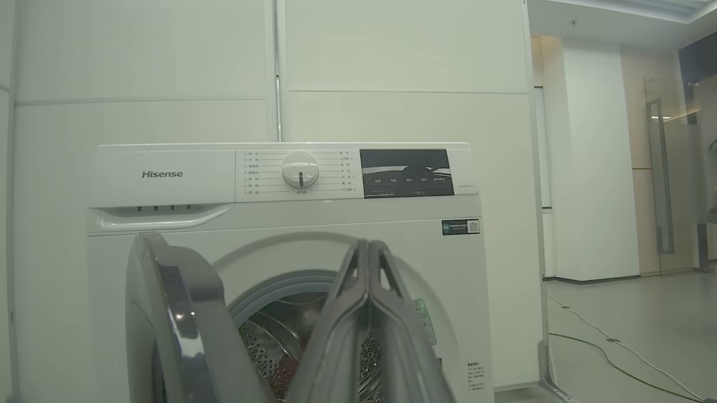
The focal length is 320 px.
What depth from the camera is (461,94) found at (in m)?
1.06

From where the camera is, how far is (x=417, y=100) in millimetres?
1040

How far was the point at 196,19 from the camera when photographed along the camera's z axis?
3.004 ft

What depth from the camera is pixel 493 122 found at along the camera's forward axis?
1.09m

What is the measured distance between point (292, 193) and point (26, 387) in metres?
1.05

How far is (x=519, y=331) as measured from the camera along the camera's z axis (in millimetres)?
1092

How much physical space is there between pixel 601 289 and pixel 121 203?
3.16 m

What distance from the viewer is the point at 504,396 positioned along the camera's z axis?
1153 mm

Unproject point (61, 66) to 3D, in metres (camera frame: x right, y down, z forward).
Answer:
(-0.843, -0.385, 0.855)

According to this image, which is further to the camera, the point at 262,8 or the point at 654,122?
the point at 654,122

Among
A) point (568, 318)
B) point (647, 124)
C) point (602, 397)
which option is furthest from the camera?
point (647, 124)

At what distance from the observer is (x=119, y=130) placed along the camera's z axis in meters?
0.88

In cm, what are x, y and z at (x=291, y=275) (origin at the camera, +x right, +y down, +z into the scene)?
(-9.2, 10.4, 44.3)

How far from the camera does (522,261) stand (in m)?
1.10

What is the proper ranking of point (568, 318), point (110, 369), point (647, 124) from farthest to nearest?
1. point (647, 124)
2. point (568, 318)
3. point (110, 369)

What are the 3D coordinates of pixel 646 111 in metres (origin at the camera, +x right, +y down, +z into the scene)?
(2.686, -0.836, 2.795)

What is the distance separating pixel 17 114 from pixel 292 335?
1022mm

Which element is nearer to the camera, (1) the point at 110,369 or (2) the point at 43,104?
(1) the point at 110,369

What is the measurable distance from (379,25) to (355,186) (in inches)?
31.10

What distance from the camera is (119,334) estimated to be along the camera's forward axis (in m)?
0.40

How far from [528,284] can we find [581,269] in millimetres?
2089

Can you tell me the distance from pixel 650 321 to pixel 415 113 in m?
1.93

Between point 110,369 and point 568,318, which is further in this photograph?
point 568,318
